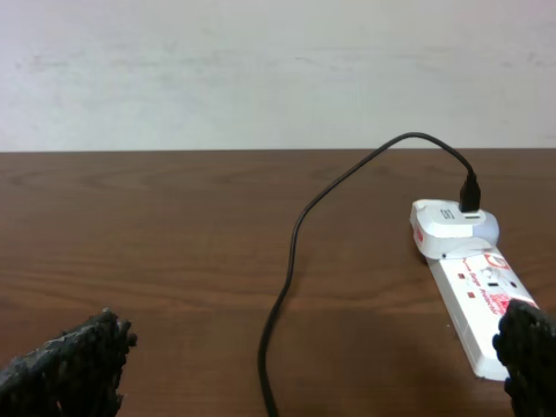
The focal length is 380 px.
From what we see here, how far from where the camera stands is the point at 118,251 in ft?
1.332

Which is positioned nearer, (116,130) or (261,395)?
(261,395)

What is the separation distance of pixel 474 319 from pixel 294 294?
0.479 feet

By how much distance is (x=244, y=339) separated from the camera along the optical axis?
297mm

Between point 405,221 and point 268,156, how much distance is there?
0.829ft

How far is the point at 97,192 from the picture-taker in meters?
0.521

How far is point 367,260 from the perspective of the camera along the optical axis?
0.367 metres

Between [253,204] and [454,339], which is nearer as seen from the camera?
[454,339]

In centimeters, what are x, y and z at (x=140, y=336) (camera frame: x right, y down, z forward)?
(-10.9, 10.2, 30.7)

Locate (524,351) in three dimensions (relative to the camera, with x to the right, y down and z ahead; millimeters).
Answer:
(55, 32, 81)

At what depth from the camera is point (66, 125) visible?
626 mm

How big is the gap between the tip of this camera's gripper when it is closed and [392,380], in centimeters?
19.8

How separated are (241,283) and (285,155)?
285mm

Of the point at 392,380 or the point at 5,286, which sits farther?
the point at 5,286

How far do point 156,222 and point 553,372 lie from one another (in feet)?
1.391

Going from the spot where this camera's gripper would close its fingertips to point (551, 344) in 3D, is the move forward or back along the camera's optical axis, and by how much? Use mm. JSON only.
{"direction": "back", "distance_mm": 23}

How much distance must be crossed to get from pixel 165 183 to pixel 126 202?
60mm

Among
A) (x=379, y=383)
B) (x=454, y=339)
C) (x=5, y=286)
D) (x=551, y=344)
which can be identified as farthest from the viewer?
(x=5, y=286)

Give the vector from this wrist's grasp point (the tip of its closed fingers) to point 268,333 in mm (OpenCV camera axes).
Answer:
(-13, 64, 204)

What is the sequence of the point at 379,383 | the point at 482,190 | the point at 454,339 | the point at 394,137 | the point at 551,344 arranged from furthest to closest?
the point at 394,137 > the point at 482,190 > the point at 454,339 > the point at 379,383 > the point at 551,344

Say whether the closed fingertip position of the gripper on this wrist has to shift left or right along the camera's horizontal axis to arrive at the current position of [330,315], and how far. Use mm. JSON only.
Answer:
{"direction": "right", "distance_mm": 39}

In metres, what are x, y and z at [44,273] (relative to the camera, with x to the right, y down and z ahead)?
(-0.229, 0.064, 0.383)

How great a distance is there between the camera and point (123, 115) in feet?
1.993

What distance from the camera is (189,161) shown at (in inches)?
23.26

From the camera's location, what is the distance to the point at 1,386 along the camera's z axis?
0.217ft

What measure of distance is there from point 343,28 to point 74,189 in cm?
43.4

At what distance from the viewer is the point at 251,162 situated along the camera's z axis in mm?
575
